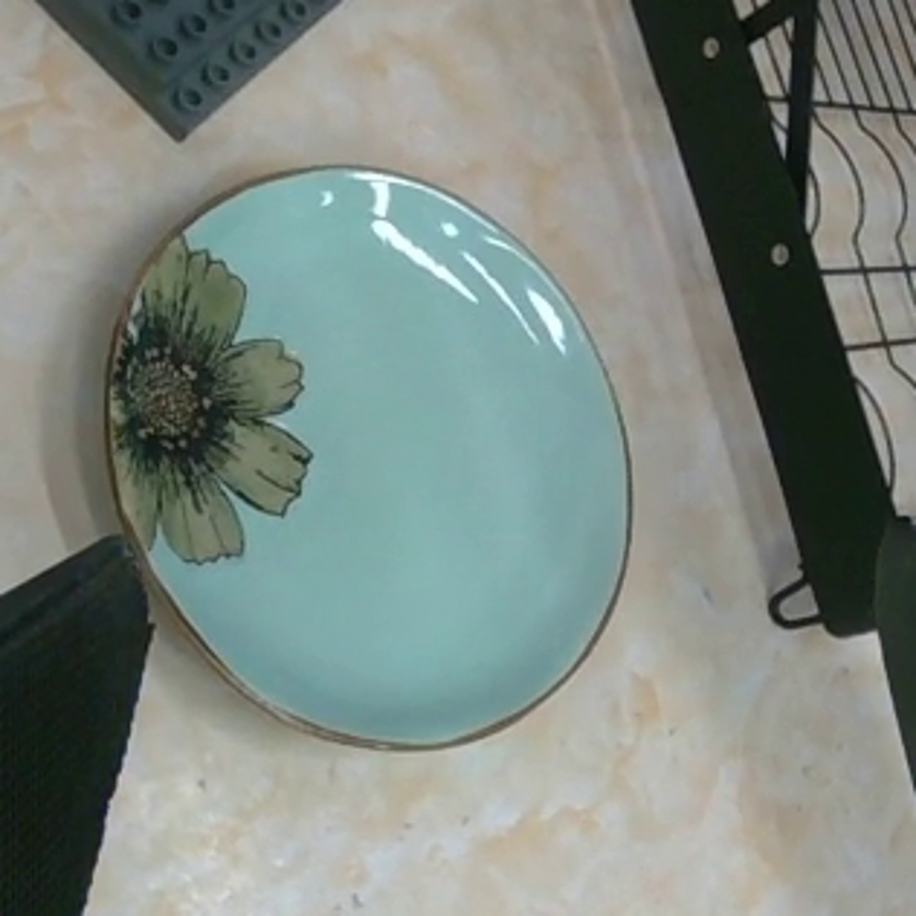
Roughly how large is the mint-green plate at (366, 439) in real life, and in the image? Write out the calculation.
True span ≈ 19.3 cm
Opposite edges: (199, 219), (547, 690)
Apparent span = sqrt((547 - 199)^2 + (690 - 219)^2) = 586 px
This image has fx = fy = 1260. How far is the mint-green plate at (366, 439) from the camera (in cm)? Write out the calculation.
Depth = focal length * true span / apparent span = 1260 * 19.3 / 586 = 41.5 cm
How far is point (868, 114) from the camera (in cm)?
66.1
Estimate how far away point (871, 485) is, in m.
0.48
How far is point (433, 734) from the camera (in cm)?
39.0
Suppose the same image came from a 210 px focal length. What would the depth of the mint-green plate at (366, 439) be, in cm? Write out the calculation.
Depth = focal length * true span / apparent span = 210 * 19.3 / 586 = 6.9 cm
